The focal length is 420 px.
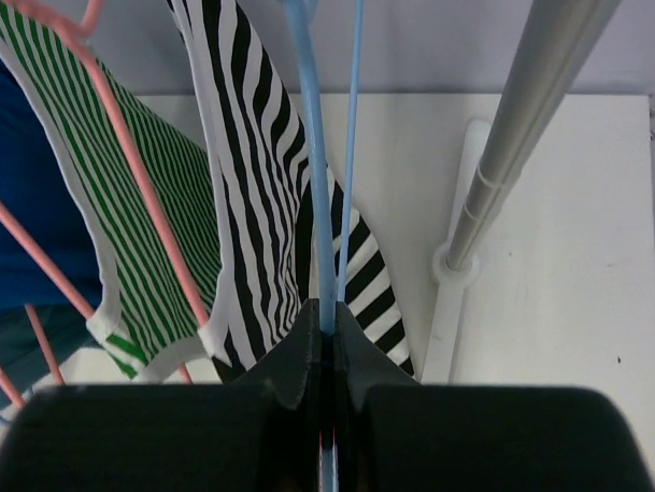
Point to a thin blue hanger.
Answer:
(316, 139)

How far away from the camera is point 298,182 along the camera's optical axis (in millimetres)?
453

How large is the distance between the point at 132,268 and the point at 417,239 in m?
0.369

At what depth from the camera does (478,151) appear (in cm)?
51.9

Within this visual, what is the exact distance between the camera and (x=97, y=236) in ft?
0.737

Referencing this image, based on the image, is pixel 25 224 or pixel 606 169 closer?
pixel 25 224

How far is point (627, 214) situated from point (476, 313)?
214mm

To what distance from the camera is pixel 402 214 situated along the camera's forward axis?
538 mm

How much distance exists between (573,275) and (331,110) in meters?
0.374

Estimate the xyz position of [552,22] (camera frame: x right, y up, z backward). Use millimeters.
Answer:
(58, 58, -108)

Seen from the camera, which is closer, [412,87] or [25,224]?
[25,224]

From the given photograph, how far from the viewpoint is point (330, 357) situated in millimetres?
92

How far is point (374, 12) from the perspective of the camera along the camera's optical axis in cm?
43.4

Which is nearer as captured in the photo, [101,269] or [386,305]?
[101,269]

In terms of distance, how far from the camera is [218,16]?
0.274 m

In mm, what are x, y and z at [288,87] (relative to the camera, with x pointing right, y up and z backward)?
(-54, 221, -590)

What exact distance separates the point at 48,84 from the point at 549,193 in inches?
20.15

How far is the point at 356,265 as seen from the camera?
0.501 meters
